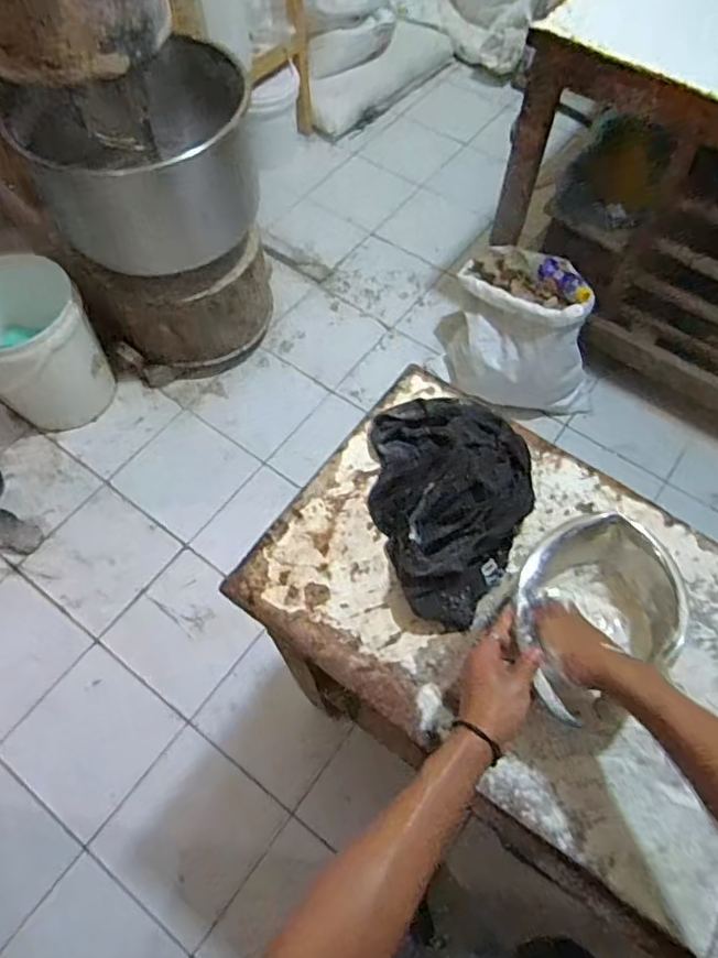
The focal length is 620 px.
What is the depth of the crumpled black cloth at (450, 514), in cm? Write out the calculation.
Opposite edges: (447, 397), (447, 632)
Physical size ≈ 26.9 cm
Apparent size = 632 − 397 = 235 px
Distance = focal length × physical size ÷ apparent size = 620 × 26.9 ÷ 235 = 71.0 cm
